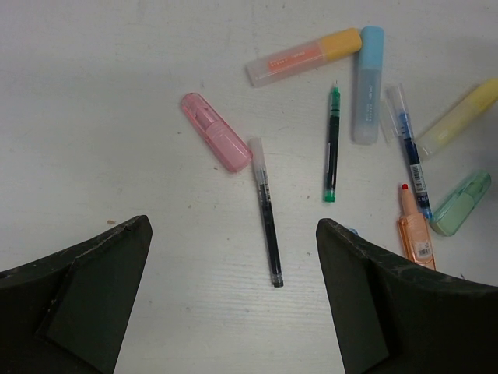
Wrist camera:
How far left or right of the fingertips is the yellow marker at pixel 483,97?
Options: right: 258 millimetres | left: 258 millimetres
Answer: right: 258 millimetres
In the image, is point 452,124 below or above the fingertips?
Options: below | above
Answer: above
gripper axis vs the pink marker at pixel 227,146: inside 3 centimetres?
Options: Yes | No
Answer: No
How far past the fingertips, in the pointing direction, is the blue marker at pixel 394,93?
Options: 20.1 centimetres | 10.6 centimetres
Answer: 20.1 centimetres
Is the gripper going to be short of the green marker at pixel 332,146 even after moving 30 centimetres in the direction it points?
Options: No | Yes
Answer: No
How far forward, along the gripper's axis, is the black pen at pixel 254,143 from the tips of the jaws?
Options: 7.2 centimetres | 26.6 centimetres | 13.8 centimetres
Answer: 13.8 centimetres
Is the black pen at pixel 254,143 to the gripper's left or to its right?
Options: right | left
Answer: right
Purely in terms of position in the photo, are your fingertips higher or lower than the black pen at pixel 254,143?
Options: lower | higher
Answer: lower
